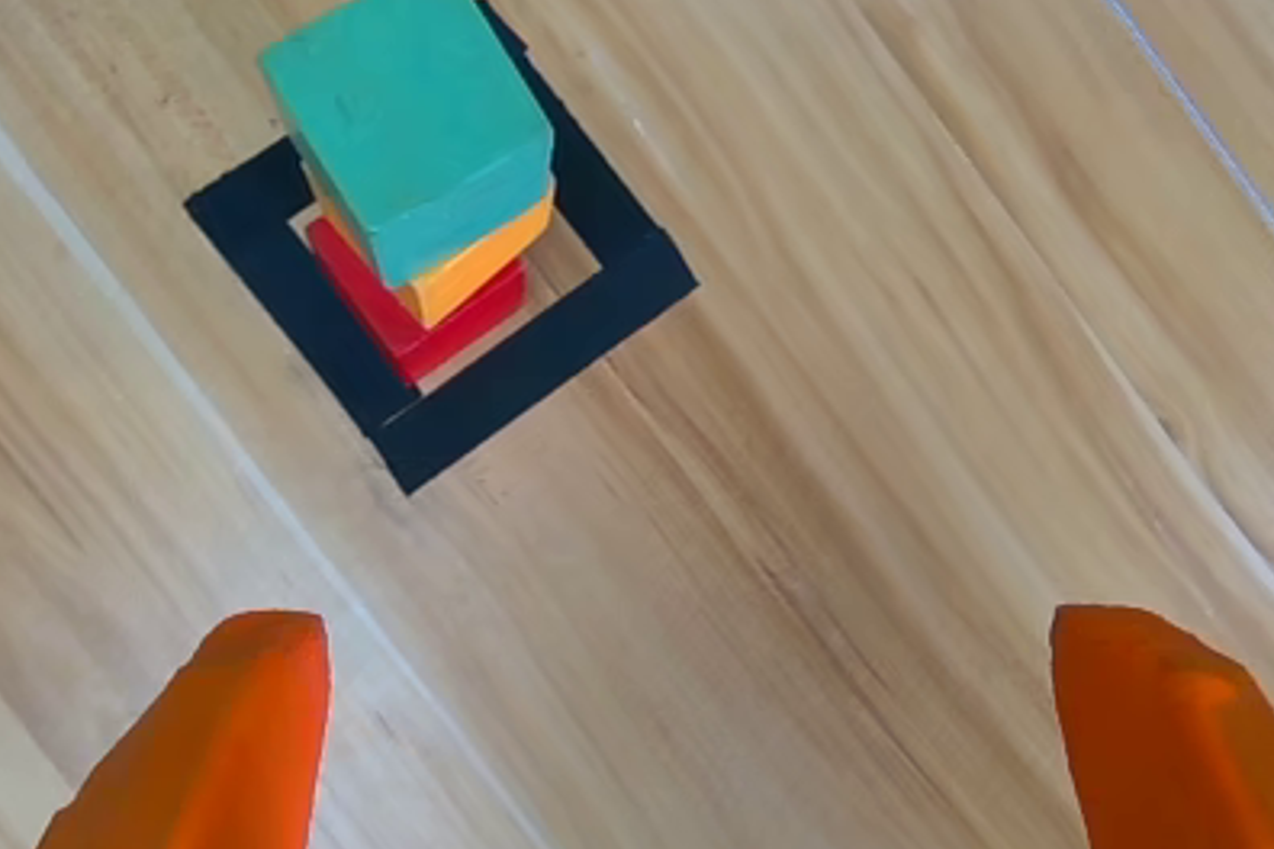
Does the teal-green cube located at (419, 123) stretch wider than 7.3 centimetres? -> No.
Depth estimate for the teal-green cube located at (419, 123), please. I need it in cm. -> Roughly 23.4 centimetres.
